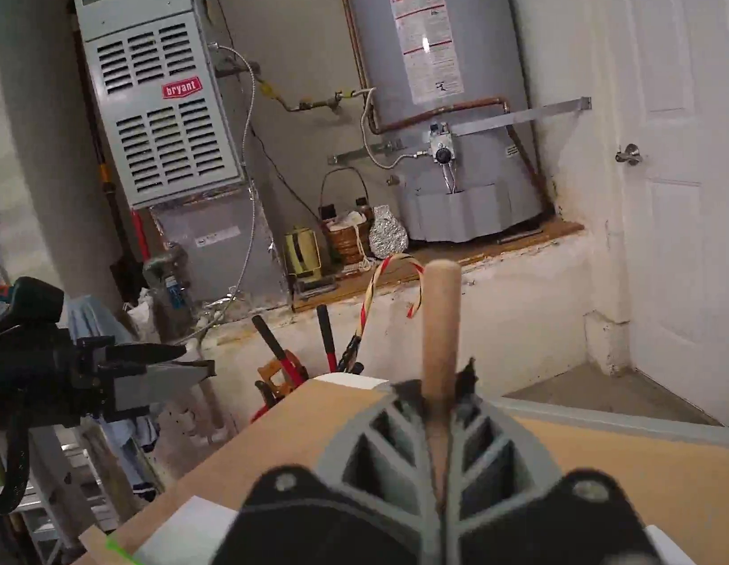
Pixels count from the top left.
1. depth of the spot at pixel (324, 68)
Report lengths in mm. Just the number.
1963
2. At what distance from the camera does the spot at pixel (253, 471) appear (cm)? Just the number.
46.0
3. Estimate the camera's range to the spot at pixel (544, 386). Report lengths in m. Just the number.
1.686
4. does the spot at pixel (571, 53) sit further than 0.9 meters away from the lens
yep
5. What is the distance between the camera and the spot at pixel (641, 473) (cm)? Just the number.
31.2
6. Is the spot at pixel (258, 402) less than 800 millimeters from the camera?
nope
